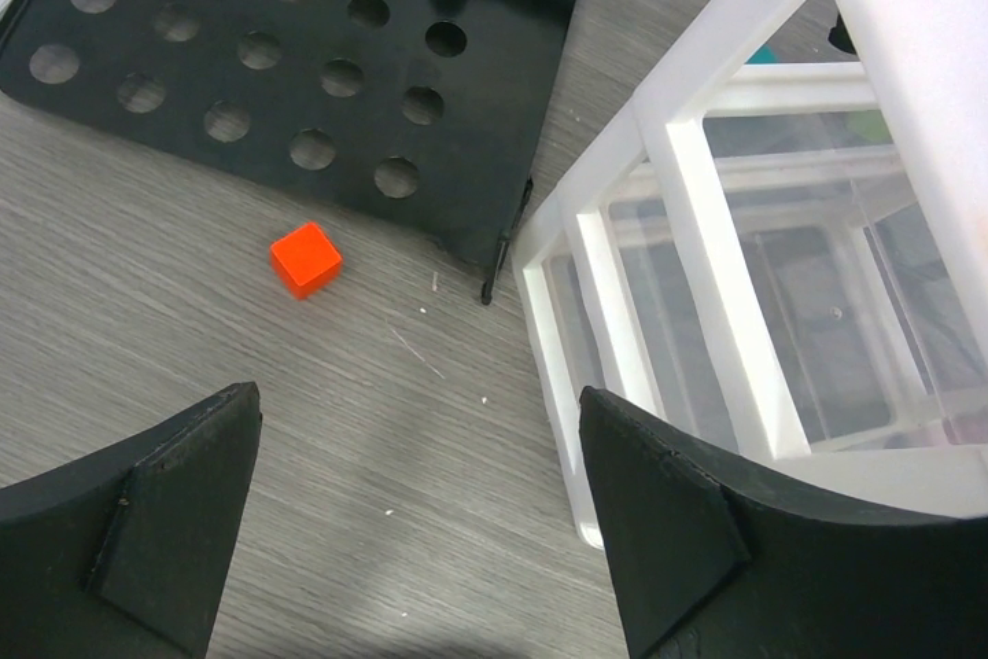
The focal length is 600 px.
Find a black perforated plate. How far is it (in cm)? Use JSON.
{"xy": [365, 103], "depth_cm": 32.1}
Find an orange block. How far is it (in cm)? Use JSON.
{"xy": [305, 254], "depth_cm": 27.7}
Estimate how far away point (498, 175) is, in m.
0.325
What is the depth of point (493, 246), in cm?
31.5
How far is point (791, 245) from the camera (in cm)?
34.6
